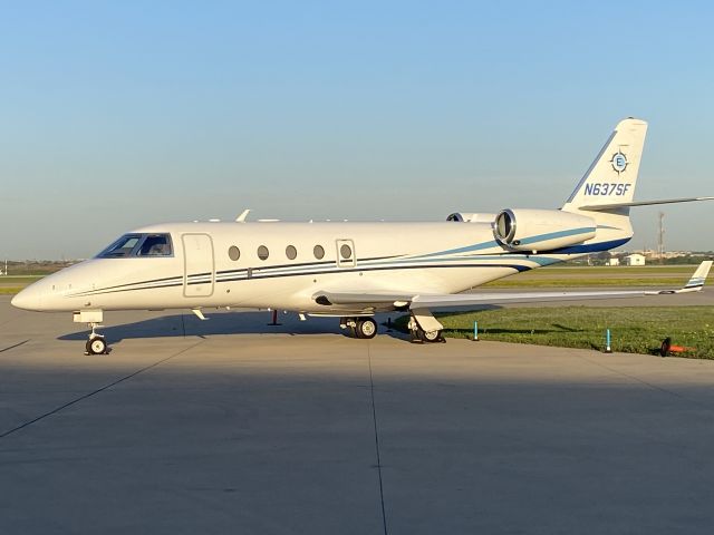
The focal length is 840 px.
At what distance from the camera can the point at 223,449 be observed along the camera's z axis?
9008mm

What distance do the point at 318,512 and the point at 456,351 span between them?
12.3m

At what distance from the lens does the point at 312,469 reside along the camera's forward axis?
26.6ft

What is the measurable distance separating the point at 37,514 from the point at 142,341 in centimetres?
1551

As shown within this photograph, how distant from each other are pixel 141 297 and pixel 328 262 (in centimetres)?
486

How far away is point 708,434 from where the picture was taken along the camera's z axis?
9555 millimetres

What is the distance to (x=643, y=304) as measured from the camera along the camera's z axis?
115ft

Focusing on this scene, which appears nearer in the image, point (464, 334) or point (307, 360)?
point (307, 360)

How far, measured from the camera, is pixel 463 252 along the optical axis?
23.0m

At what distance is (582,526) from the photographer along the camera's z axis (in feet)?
20.6

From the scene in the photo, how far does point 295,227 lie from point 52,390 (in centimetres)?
979

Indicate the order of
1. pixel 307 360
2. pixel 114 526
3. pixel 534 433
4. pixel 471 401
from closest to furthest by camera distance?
pixel 114 526, pixel 534 433, pixel 471 401, pixel 307 360

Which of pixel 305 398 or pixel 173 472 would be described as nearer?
pixel 173 472

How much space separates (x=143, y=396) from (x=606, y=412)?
21.9ft

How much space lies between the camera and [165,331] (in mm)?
25219

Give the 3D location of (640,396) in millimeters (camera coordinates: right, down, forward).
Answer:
(4142, 1880, 12312)

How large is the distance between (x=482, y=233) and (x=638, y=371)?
29.2 feet

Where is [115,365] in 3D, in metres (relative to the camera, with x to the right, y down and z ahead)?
(-4.76, 1.92, 16.64)

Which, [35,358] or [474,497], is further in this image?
[35,358]

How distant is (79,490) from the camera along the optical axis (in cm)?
738

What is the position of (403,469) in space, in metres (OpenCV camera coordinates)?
(0.44, 1.93, 8.05)

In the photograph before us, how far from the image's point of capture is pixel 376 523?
6.41 metres

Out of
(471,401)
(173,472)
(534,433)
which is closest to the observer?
(173,472)
